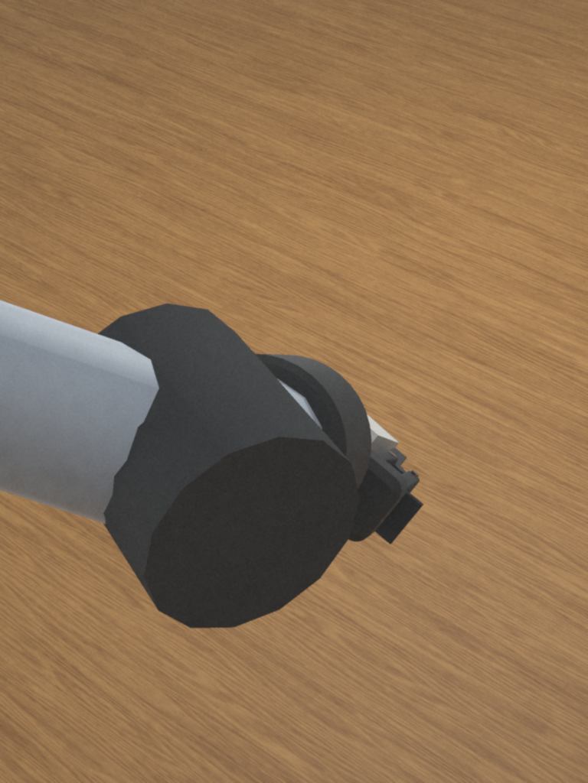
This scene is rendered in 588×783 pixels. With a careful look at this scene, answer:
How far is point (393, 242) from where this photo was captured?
2.82 meters

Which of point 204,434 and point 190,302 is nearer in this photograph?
point 204,434

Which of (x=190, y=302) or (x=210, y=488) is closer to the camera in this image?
(x=210, y=488)

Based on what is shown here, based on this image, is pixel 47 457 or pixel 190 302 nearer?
pixel 47 457

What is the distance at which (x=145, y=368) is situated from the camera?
449 mm

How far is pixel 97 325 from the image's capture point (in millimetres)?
2571

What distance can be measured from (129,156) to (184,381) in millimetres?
2736

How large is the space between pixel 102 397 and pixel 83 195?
259.1 centimetres

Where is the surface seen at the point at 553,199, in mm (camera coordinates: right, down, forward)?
(557, -413, 2973)

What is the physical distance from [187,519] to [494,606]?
1.64 metres

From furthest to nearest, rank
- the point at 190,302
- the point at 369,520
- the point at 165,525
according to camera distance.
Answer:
the point at 190,302 > the point at 369,520 > the point at 165,525

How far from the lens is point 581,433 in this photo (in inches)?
91.78

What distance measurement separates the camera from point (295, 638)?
6.405ft

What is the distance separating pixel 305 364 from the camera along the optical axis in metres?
0.55

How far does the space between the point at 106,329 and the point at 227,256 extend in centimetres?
231.4

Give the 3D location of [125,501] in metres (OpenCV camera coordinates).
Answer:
(-0.053, 0.034, 0.432)

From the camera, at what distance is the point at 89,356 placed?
44.2cm

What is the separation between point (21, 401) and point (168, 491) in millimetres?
55

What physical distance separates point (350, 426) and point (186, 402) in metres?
0.12

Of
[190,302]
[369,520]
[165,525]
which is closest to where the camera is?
[165,525]

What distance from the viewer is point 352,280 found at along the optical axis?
8.876 feet

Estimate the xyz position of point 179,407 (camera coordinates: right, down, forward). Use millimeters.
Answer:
(-36, 5, 435)

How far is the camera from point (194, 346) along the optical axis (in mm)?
459
